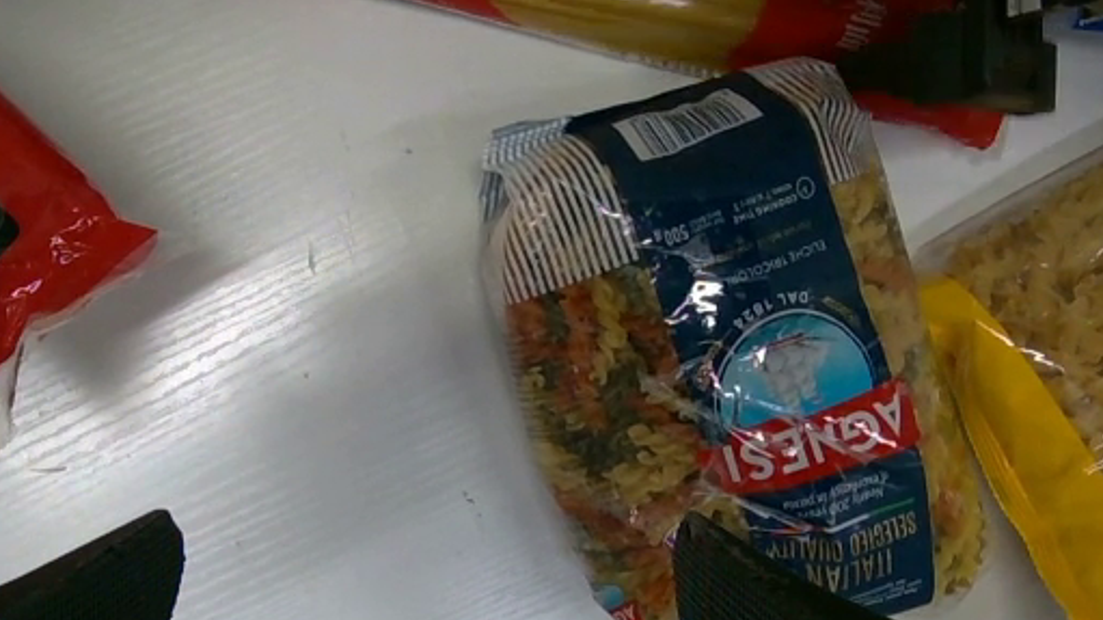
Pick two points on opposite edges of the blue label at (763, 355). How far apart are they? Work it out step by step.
True size ≈ 6.2 cm
Edges: (682, 388), (869, 314)
Apparent size = sqrt((869 - 682)^2 + (388 - 314)^2) = 201 px
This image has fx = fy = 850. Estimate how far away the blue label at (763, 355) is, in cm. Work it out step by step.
Depth = focal length * true size / apparent size = 850 * 6.2 / 201 = 26.2 cm
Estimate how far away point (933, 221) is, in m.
0.323
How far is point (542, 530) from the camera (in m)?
0.318
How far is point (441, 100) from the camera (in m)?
0.293
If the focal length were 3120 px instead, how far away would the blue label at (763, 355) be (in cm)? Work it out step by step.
Depth = focal length * true size / apparent size = 3120 * 6.2 / 201 = 96.2 cm
